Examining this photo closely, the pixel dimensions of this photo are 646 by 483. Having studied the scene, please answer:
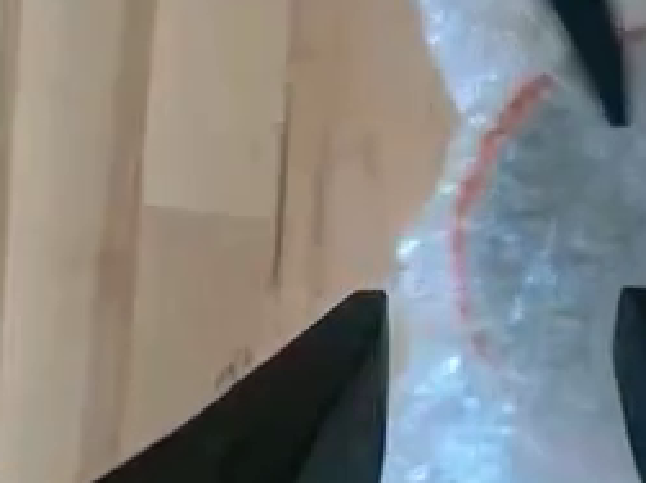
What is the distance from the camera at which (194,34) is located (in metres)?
0.27

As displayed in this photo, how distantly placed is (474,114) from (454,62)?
17mm

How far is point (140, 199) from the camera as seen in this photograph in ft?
0.91

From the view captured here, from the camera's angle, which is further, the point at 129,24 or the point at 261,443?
the point at 129,24

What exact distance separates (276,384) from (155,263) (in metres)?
0.21

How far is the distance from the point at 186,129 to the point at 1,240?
0.07 m

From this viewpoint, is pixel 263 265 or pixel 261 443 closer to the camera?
pixel 261 443

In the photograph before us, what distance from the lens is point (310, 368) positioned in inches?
3.12

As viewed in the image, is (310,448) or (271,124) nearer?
(310,448)

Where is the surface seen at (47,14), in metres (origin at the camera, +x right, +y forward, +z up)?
(-0.087, 0.274, 0.073)

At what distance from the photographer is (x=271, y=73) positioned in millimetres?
263

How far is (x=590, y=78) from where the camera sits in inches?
5.14

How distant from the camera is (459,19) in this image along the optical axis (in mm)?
249

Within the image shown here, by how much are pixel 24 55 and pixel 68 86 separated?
1.7 centimetres

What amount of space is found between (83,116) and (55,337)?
7.4cm

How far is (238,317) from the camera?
0.28m

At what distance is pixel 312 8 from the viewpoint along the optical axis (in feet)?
0.84

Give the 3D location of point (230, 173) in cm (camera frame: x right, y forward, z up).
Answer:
(-2.8, 27.0, 2.2)

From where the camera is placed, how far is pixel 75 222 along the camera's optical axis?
0.926 feet

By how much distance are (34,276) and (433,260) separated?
131 mm

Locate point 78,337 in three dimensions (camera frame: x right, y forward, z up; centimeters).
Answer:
(-7.9, 28.8, -3.1)
